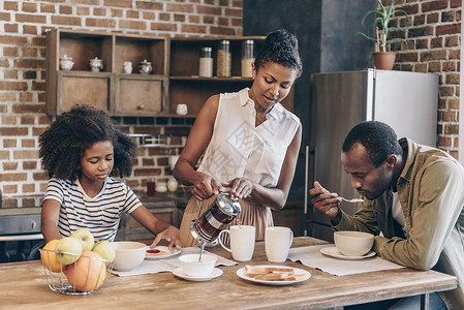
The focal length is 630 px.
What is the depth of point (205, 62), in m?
4.602
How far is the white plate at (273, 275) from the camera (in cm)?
193.6
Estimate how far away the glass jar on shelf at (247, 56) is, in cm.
455.1
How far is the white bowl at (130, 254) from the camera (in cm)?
200.4
